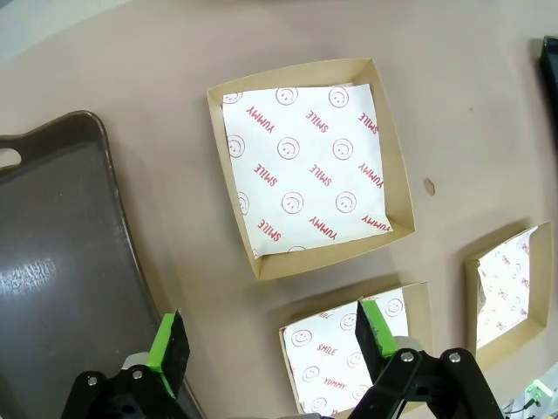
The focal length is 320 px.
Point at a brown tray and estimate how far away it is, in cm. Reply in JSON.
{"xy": [52, 288], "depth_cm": 23.6}
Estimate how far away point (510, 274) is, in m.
0.293
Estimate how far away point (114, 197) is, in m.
0.237
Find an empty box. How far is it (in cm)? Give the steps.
Location: (305, 165)
Opposite edges: (287, 67), (337, 261)
Size in pixels = sqrt((337 - 287)^2 + (261 - 67)^2) = 200 px
Physical size ≈ 15.5 cm
Distance = focal length * physical size / size in pixels = 320 * 15.5 / 200 = 24.8 cm
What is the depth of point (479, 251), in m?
0.286
